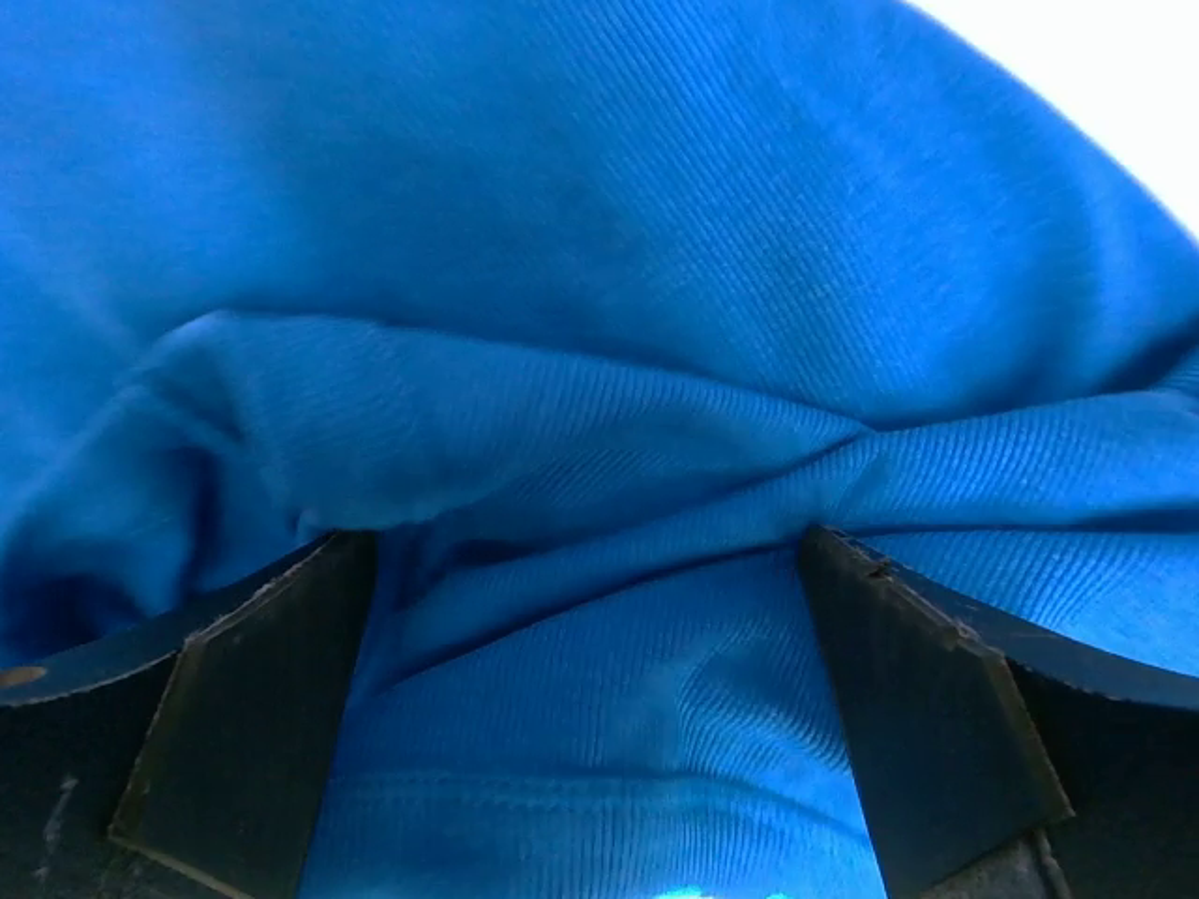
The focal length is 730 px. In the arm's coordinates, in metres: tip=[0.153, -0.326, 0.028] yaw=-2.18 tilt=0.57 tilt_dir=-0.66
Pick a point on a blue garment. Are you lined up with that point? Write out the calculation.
Blue garment: at (585, 298)
Going straight down, the gripper lands at: (592, 550)
Offset right in the picture ~ -0.002 m
Offset up in the picture ~ 0.050 m
Picture right, in the arm's axes = (cos(yaw), sin(yaw)) = (cos(-2.18), sin(-2.18)) = (-0.572, -0.820)
Picture up, in the arm's axes = (-sin(yaw), cos(yaw)) = (0.820, -0.572)
Move = offset right * picture right + offset up * picture up = -0.002 * (-0.572, -0.820) + 0.050 * (0.820, -0.572) = (0.042, -0.027) m
Goal = tip + move = (0.153, -0.326) + (0.042, -0.027) = (0.195, -0.353) m
Distance to move = sqrt(0.042**2 + (-0.027)**2) = 0.050 m
Lined up (within 0.02 m)? 0.050 >= 0.02, so no
